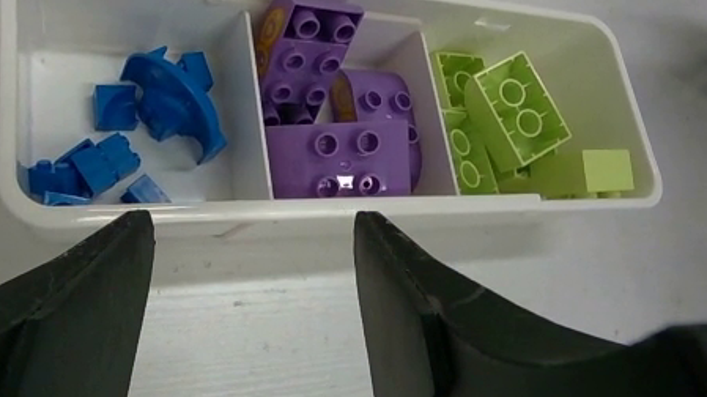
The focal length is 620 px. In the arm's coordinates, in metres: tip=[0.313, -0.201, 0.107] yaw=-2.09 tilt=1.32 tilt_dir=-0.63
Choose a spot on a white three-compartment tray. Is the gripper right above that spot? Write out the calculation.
White three-compartment tray: pixel (11, 54)
Spot straight below the gripper: (163, 296)
Offset right in the image: about -0.064 m
Offset up in the image: about 0.056 m
Image right, in the arm's axes = (cos(yaw), sin(yaw)) = (cos(-2.09), sin(-2.09)) = (-0.496, -0.868)
Image up, in the arm's axes = (-sin(yaw), cos(yaw)) = (0.868, -0.496)
Move = offset right * image right + offset up * image up = -0.064 * (-0.496, -0.868) + 0.056 * (0.868, -0.496) = (0.080, 0.028) m
New position = tip + move = (0.313, -0.201) + (0.080, 0.028) = (0.393, -0.173) m
Length of the move = sqrt(0.080^2 + 0.028^2) = 0.085 m
Lined up (within 0.02 m)? 0.085 >= 0.02, so no
